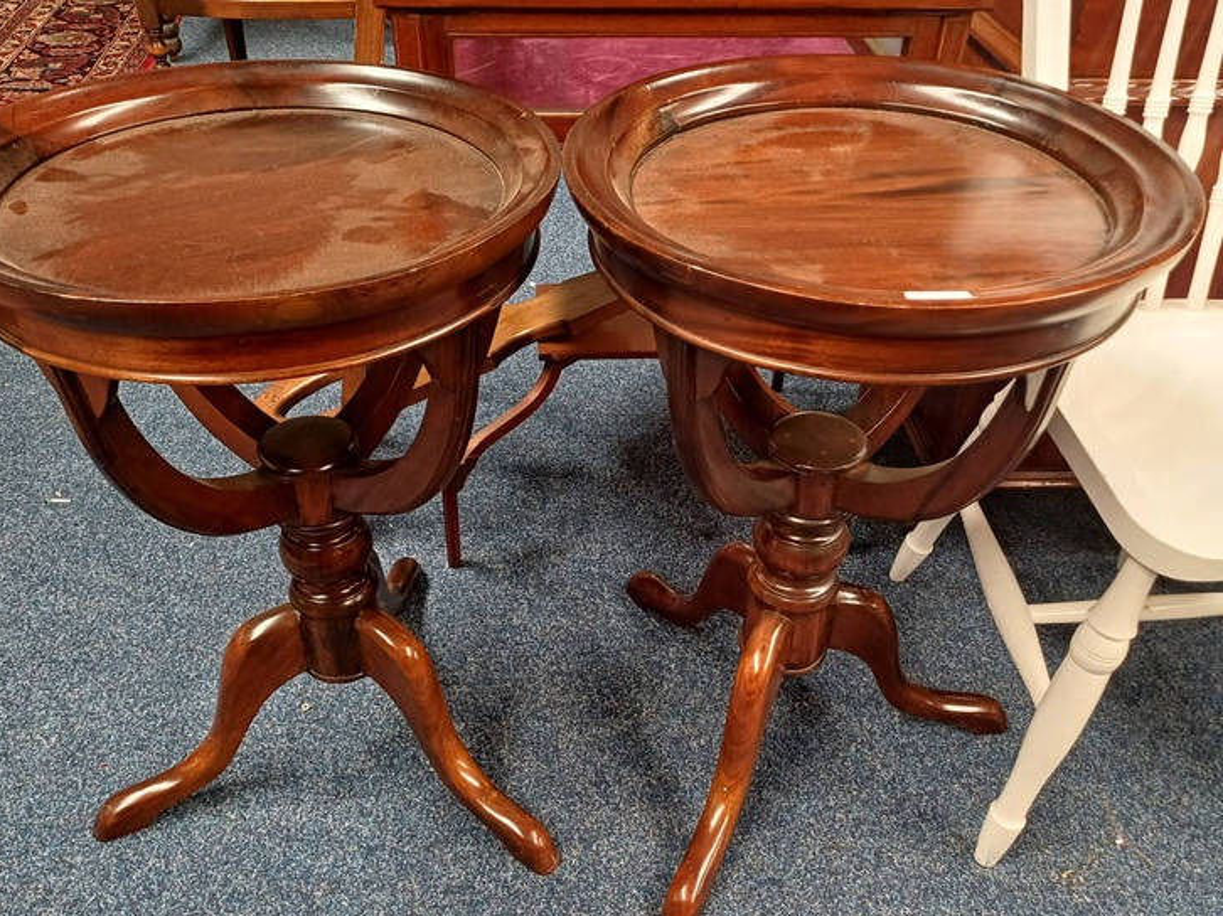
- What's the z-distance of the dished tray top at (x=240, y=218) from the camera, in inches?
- about 42.8 inches
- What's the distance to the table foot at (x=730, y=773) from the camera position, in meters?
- about 1.309 meters
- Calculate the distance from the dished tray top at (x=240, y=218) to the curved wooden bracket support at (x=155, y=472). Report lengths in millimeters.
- about 212 millimeters
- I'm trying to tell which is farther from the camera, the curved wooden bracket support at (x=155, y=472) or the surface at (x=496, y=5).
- the surface at (x=496, y=5)
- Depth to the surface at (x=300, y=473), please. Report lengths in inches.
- about 47.6 inches
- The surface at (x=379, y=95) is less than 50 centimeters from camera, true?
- no
